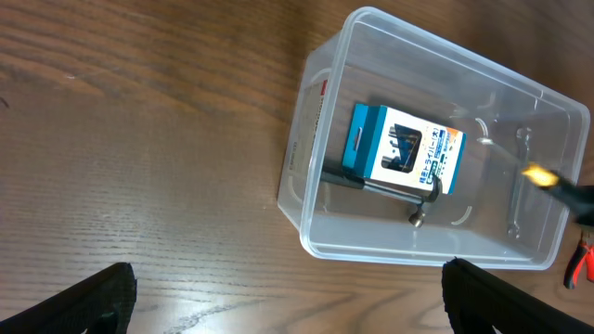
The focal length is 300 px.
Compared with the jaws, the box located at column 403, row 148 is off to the right.
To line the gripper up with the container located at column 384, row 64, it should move 89 millimeters right and 31 millimeters up.
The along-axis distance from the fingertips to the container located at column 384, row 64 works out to 259 millimeters.
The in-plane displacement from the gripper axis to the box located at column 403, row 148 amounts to 110 millimeters right and 51 millimeters down.
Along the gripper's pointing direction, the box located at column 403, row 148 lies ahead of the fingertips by 227 millimeters.
